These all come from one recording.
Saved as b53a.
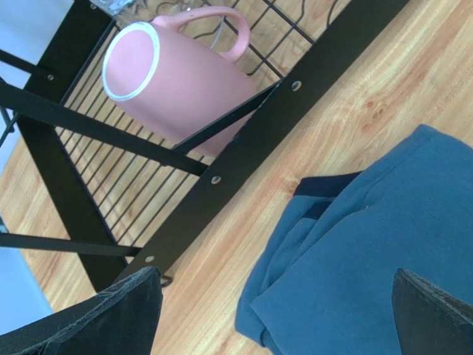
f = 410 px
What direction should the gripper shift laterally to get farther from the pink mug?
right

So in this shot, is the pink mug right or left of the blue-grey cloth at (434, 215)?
left

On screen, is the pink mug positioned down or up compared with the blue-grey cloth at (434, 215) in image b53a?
up

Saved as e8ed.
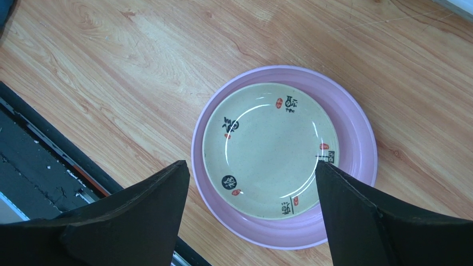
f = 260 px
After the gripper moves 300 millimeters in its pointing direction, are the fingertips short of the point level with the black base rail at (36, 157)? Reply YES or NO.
NO

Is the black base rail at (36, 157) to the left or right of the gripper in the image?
left

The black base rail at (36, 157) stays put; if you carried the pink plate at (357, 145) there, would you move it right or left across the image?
left

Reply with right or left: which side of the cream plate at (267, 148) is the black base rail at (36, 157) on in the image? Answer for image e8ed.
left

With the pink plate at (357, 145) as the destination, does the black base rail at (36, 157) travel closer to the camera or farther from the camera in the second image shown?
closer

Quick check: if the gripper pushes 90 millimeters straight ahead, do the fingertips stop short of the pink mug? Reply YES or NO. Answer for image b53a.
YES

